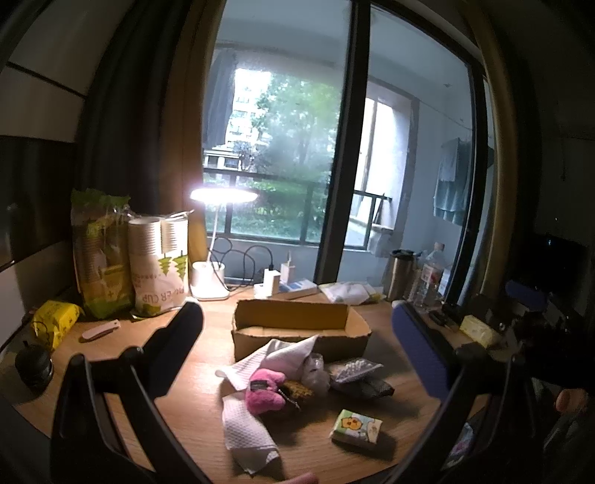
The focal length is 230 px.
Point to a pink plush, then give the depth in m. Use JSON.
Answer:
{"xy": [264, 391], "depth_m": 0.260}

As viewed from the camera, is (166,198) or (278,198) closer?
(166,198)

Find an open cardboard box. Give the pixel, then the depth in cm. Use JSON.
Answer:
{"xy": [297, 327], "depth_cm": 49.5}

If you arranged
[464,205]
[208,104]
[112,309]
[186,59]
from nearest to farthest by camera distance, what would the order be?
[112,309] < [186,59] < [208,104] < [464,205]

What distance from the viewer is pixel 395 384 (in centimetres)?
33.7

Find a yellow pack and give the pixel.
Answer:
(54, 322)

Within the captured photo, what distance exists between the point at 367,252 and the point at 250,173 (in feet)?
6.201

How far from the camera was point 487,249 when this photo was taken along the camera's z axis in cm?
78.9

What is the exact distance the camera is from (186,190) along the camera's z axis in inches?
21.17

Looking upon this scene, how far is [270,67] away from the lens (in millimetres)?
641

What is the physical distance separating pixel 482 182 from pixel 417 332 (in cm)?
134.1

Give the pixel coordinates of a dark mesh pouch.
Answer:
[372,389]

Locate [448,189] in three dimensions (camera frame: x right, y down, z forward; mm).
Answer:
(1386, -460, 1690)

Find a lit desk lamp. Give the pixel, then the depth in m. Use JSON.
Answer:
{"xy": [223, 195], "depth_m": 0.471}

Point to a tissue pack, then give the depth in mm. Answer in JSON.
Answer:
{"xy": [356, 426], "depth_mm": 225}

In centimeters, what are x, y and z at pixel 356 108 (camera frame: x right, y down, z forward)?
(22.3, -47.4, 70.5)

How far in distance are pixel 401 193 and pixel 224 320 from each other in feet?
7.439

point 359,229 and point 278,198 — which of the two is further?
point 359,229

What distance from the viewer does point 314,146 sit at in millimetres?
764

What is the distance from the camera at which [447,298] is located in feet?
3.526

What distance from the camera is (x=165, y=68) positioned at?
38.7 cm

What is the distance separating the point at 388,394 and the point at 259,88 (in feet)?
2.967

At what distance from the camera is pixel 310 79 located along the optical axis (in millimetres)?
689
